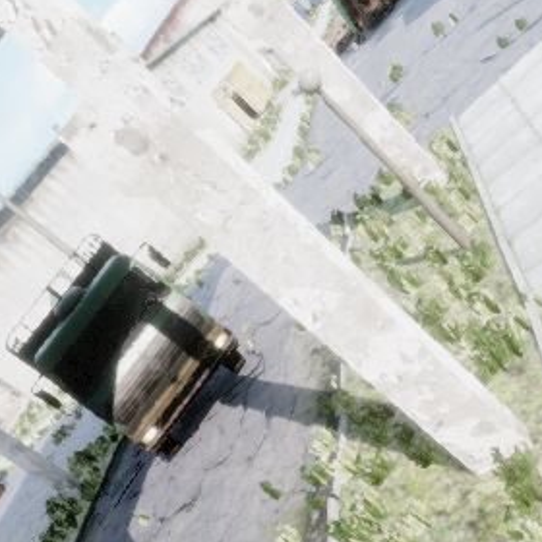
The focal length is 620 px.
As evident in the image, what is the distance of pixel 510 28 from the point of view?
15.6 meters

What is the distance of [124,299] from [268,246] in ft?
32.6

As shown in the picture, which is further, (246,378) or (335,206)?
(335,206)

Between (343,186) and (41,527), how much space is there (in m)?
14.0

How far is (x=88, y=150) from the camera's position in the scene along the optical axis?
4.92 metres

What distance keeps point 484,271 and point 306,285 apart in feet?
13.8

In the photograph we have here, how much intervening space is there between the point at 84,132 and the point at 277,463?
6.18 metres

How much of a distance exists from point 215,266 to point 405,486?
738 inches

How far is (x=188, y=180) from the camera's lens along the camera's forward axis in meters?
4.95

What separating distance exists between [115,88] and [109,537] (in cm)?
1129

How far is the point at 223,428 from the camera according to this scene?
12.0 meters

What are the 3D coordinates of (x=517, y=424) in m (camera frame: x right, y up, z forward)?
(2.33, -1.49, 5.85)

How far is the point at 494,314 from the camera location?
25.7 feet

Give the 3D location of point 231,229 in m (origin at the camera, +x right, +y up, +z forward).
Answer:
(-0.33, 0.29, 5.09)

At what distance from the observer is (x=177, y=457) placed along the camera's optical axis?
1280cm

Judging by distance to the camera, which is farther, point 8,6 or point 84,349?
point 84,349

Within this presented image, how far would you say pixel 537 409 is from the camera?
6086 millimetres

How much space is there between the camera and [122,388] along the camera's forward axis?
11.5m

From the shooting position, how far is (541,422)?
5914mm

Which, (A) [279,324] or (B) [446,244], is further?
(A) [279,324]

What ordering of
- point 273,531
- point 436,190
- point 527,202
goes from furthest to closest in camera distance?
point 436,190
point 527,202
point 273,531

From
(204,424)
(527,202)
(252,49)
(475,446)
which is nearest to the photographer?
(475,446)

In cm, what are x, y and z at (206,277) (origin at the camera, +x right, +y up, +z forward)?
(-264, -44, 2488)
